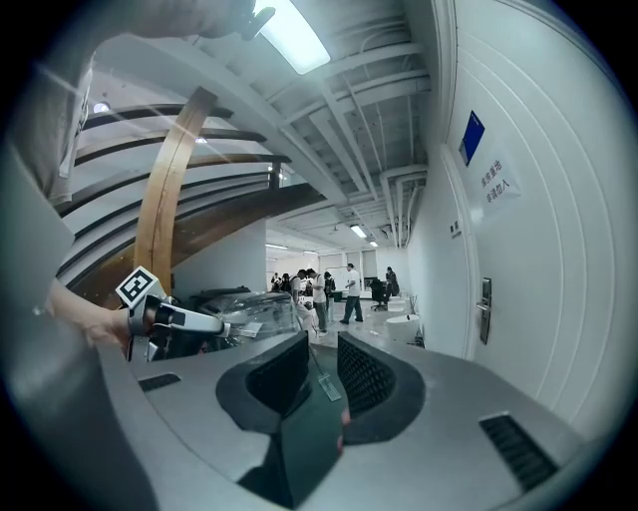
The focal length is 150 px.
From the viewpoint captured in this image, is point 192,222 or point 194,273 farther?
point 194,273

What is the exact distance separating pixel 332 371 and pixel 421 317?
253.8 cm

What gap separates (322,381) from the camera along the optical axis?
140.4 centimetres

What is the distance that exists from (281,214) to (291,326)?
2084 mm

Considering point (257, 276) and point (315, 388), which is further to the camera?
point (257, 276)

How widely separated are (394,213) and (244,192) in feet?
9.173

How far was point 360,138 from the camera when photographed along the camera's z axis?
1.288 m

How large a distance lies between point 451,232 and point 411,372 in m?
1.350

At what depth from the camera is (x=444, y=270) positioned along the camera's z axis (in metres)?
1.259

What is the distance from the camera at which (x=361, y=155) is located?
1.198m

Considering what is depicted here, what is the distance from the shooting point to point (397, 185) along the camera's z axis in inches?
62.92

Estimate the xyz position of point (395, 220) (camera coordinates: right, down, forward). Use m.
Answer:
(1.550, -0.817, 2.971)

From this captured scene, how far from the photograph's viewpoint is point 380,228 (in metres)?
3.922

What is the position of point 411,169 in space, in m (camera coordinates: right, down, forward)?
(0.907, -0.914, 1.274)

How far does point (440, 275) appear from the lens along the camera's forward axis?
142.0 centimetres

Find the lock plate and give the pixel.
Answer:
[484, 309]

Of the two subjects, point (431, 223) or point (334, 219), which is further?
point (334, 219)

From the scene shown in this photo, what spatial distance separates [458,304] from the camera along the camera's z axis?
0.886 metres
